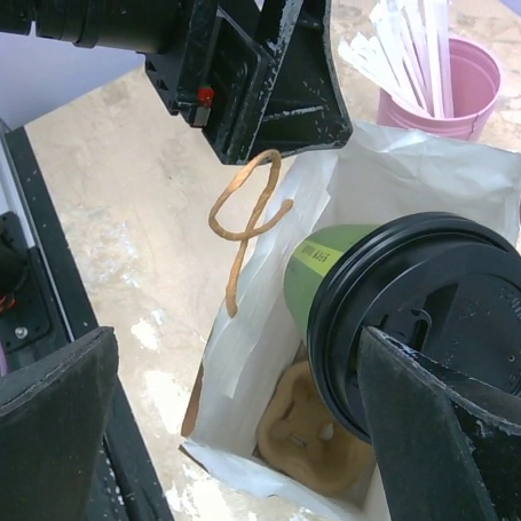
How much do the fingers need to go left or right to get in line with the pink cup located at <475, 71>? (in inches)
Right by 9.2 in.
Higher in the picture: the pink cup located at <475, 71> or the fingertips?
The pink cup located at <475, 71>.
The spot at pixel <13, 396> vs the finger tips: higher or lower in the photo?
Lower.
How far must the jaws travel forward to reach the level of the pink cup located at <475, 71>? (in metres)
About 0.357 m.
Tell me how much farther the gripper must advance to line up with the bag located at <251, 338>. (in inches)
About 2.6 in.
